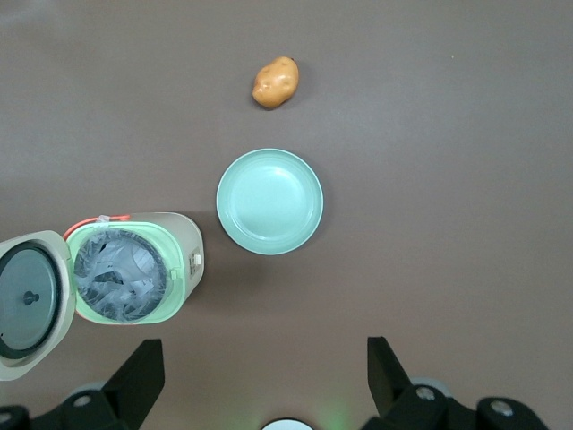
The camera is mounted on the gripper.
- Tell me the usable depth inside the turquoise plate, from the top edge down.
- 16 mm
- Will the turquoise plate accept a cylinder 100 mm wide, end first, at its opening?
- Yep
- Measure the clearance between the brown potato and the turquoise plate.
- 72 mm
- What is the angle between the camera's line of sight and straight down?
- 9°
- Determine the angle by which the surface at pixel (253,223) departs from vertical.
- 89°
